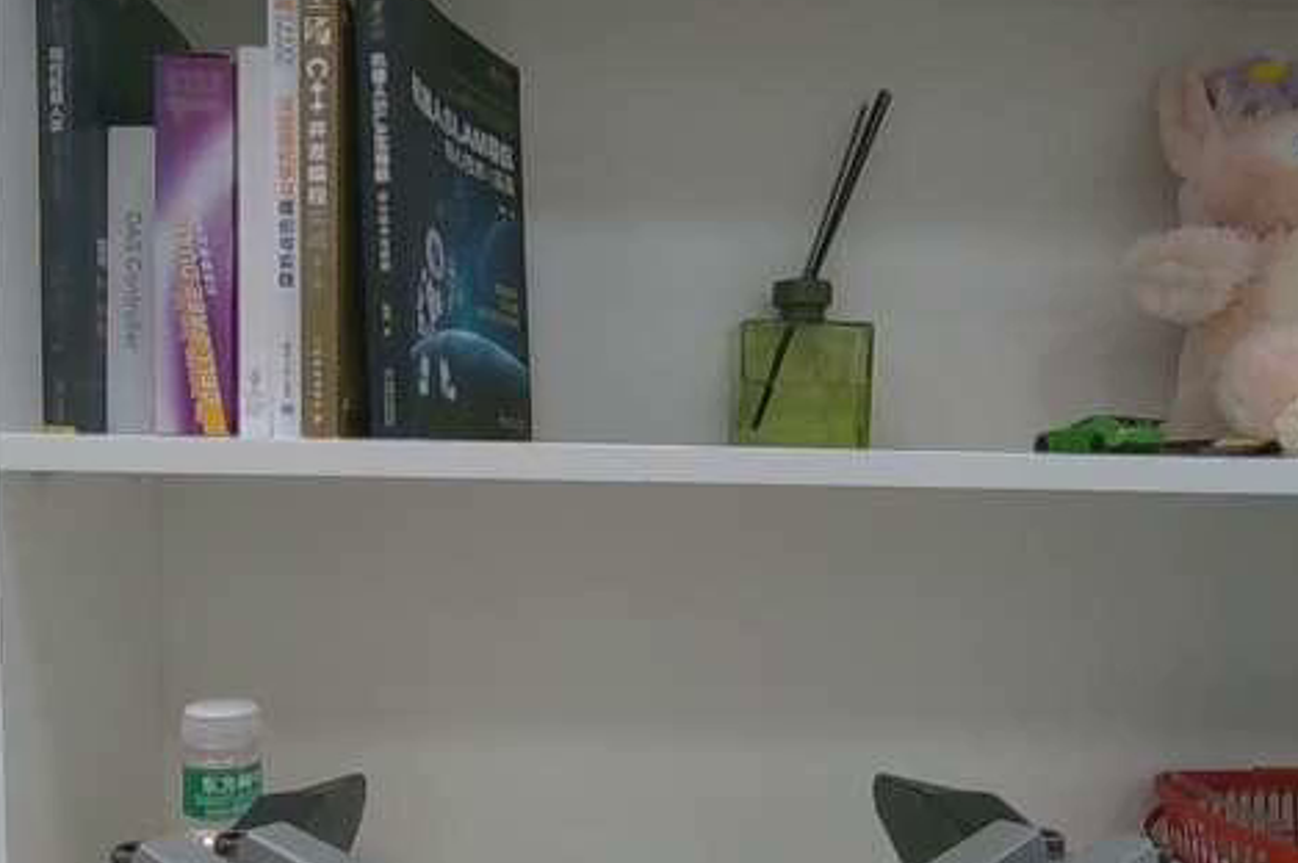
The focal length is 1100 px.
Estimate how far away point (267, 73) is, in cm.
56.5
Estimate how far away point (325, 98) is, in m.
0.551
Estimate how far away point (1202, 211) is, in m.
0.709
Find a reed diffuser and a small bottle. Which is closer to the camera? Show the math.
Reed diffuser: pixel (803, 366), depth ≈ 73.2 cm
Small bottle: pixel (220, 726), depth ≈ 56.2 cm
Depths: 56.2 < 73.2
Closer: small bottle
